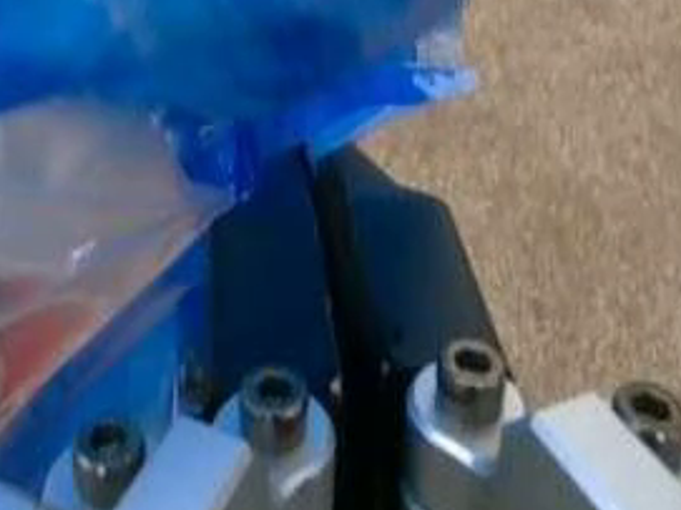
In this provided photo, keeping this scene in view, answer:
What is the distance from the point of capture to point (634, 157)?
1.134 ft

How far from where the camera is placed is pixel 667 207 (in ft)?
1.109

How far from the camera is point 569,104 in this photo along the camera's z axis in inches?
13.96

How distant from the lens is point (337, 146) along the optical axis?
0.127 m

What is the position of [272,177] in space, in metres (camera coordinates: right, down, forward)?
(-0.010, -0.009, 0.119)

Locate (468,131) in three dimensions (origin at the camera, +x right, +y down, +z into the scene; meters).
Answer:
(0.053, -0.039, 0.351)

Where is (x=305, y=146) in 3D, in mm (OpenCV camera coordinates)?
(-6, -12, 124)

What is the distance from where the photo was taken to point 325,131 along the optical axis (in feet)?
0.411

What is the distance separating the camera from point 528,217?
1.108ft

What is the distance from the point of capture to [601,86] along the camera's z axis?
35.7 centimetres

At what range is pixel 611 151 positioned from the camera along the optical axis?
34.6cm

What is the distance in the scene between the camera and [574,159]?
34.5cm
